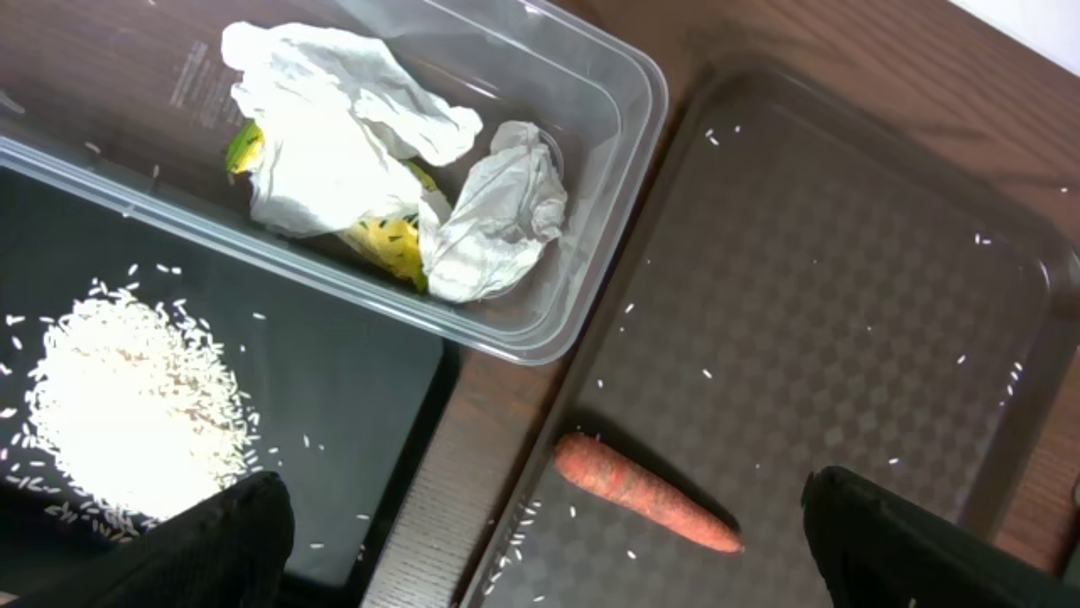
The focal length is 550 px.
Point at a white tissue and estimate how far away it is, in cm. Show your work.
Pixel: (481, 250)
Opposite edges: (429, 290), (550, 160)
Apparent size = sqrt((550 - 429)**2 + (290 - 160)**2) = 178 px
True size ~ 9.2 cm
Distance = focal length * true size / apparent size = 550 * 9.2 / 178 = 28.4 cm
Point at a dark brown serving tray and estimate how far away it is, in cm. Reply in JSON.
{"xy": [834, 328], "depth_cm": 33.8}
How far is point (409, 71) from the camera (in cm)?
29.0
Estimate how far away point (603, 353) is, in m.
0.316
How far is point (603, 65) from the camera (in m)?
0.226
